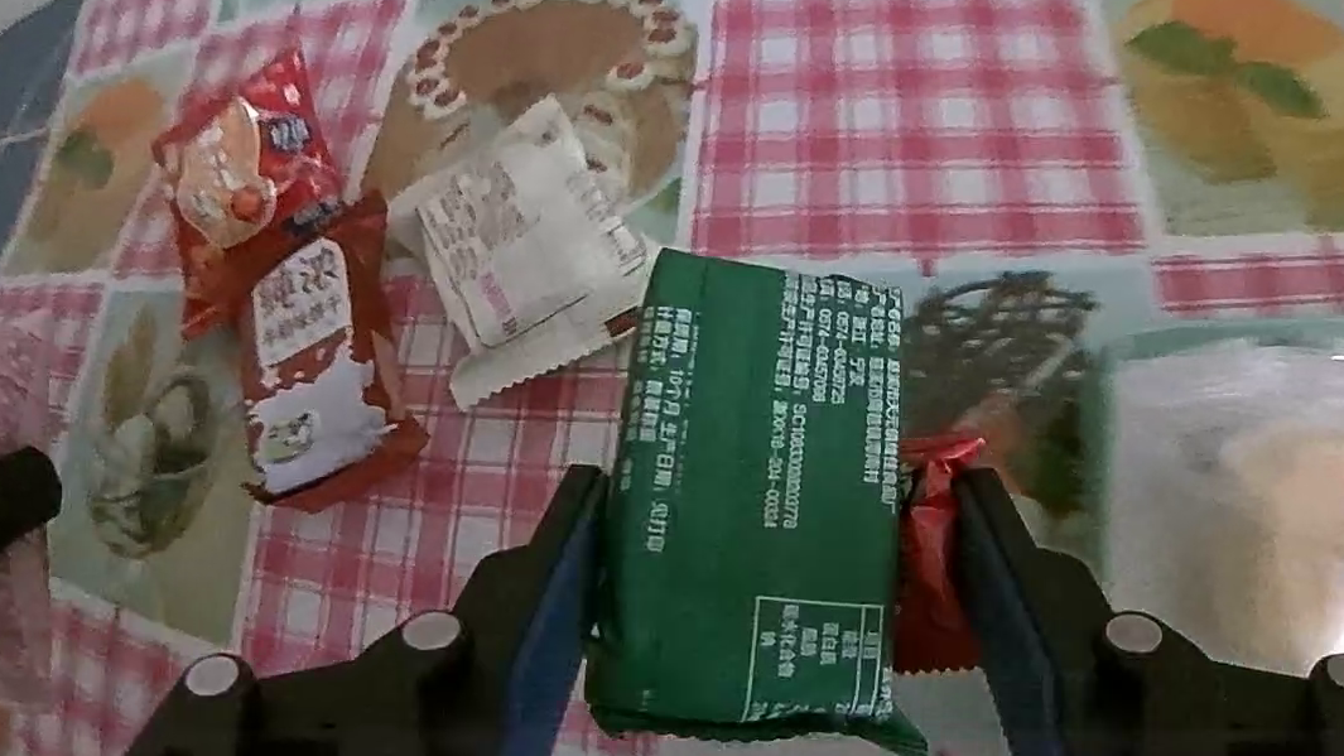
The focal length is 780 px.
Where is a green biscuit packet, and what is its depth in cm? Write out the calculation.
Position in the image: (755, 484)
Endpoints: (612, 488), (896, 515)
Apparent size = √((896 − 612)² + (515 − 488)²) = 285 px
Physical size ≈ 4.0 cm
Depth = focal length × physical size / apparent size = 780 × 4.0 / 285 = 10.9 cm
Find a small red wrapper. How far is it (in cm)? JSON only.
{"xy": [250, 171], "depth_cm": 20.3}
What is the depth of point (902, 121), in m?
0.217
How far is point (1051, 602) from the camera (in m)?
0.079
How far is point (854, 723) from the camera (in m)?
0.092
